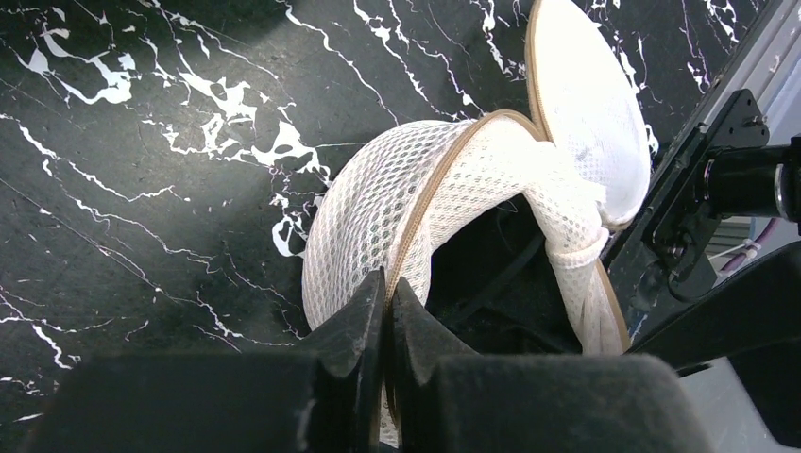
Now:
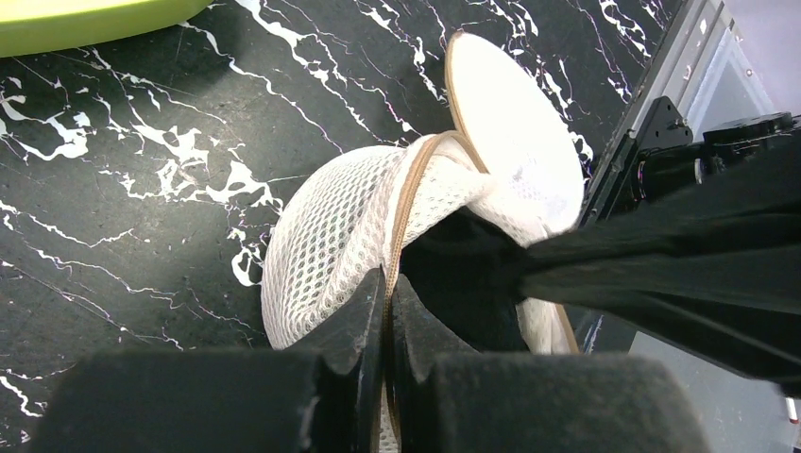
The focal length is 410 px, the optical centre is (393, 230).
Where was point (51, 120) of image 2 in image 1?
[95, 59]
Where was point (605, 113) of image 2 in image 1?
[678, 103]
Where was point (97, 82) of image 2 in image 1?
[145, 21]
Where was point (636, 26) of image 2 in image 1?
[727, 6]
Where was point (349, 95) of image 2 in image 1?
[410, 59]
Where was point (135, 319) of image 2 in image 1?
[170, 280]
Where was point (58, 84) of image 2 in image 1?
[103, 19]
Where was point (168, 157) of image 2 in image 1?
[214, 111]
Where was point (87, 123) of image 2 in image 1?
[132, 66]
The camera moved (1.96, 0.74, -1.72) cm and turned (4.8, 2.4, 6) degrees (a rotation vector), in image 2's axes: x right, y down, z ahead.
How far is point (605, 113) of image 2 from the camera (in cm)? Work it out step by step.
Match in image 1: (678, 103)
Lens distortion: small
Corrected for the turn = (678, 103) rotated by (-4.8, -2.4, -6) degrees = (635, 116)
Shift in x = 635 - 605 = 30 px
Pixels from centre = 635 - 393 = 242 px
Depth = (focal length * move right - pixels from centre * move ahead) / shift = (410 * 1.96 - 242 * (-1.72)) / 30 = (803.6 - (-416.24)) / 30 = 1219.84 / 30 = 40.7 cm
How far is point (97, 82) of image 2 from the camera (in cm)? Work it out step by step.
Match in image 1: (145, 21)
Lens distortion: small
Corrected for the turn = (145, 21) rotated by (-4.8, -2.4, -6) degrees = (112, 85)
Shift in x = 112 - 97 = 15 px
Pixels from centre = 112 - 393 = -281 px
Depth = (focal length * move right - pixels from centre * move ahead) / shift = (410 * 1.96 - (-281) * (-1.72)) / 15 = (803.6 - 483.32) / 15 = 320.28 / 15 = 21.4 cm
